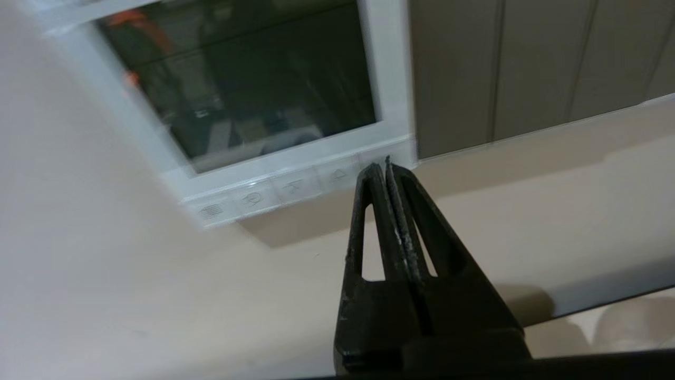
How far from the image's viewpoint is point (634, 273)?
0.869 ft

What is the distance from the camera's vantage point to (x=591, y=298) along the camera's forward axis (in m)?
0.28

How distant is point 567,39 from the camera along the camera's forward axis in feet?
0.40

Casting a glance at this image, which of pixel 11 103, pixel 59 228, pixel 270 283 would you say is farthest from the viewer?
pixel 270 283

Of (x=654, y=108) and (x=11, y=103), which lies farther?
(x=654, y=108)

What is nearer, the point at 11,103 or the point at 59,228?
the point at 11,103

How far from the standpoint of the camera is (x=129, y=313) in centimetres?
20.9

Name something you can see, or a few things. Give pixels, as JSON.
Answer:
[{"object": "panel", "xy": [393, 79]}]

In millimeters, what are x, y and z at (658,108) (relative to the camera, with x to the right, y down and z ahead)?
(152, -40, 160)

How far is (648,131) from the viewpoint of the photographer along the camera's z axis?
0.555 feet

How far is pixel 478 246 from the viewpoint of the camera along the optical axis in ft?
0.69

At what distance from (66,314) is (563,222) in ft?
1.01

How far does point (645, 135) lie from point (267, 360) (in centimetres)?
29.0

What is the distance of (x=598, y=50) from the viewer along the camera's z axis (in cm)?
12.7

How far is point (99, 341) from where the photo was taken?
224 mm

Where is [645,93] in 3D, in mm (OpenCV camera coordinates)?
(132, -43, 145)

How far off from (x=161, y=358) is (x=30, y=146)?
0.18 m

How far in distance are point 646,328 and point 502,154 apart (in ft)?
0.64
